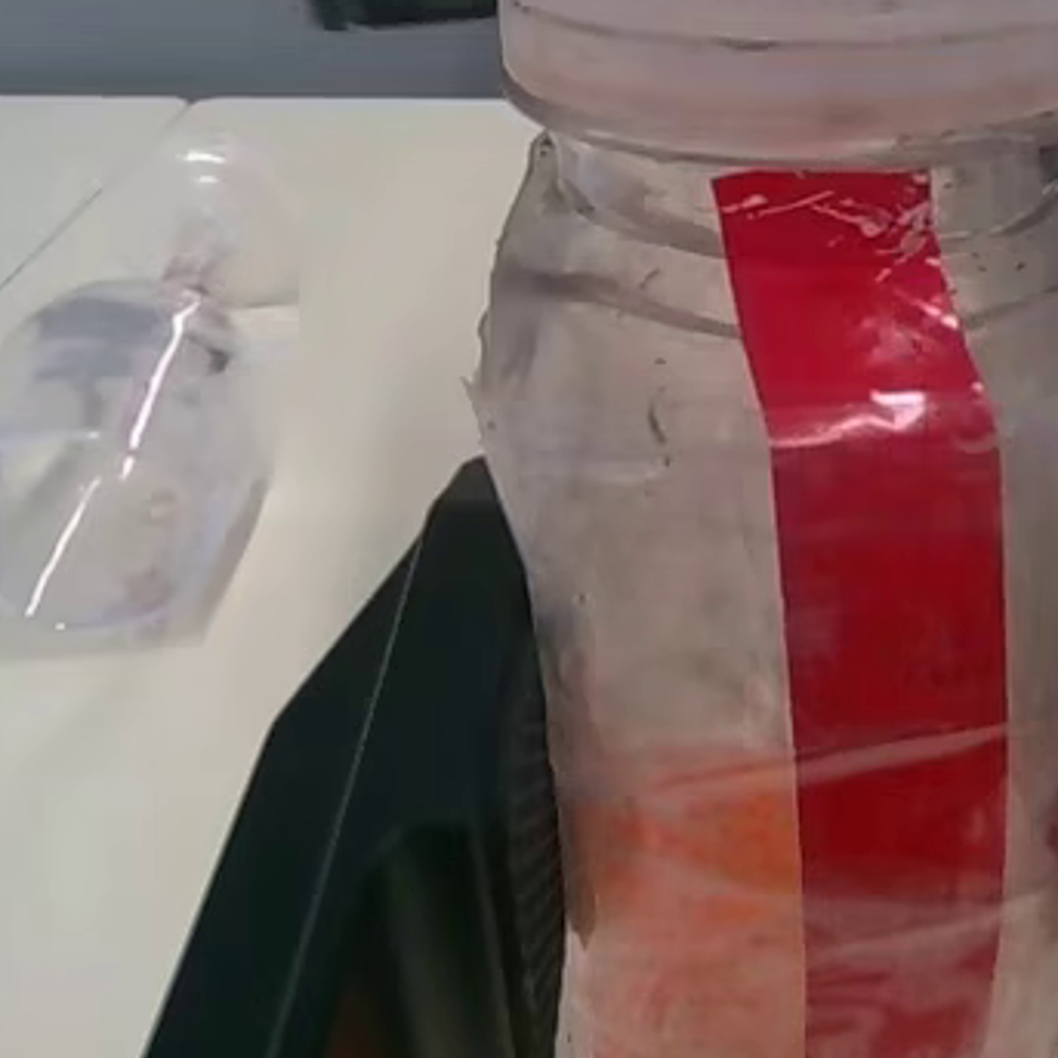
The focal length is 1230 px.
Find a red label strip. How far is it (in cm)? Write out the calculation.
Position in the image: (865, 541)
Opposite edges: (787, 639), (1005, 616)
Size in pixels = √((1005 − 787)² + (639 − 616)²) = 219 px
Physical size ≈ 1.1 cm
Depth = focal length × physical size / size in pixels = 1230 × 1.1 / 219 = 6.2 cm
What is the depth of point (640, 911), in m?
0.07
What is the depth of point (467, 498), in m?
0.08
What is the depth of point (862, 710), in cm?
6.2
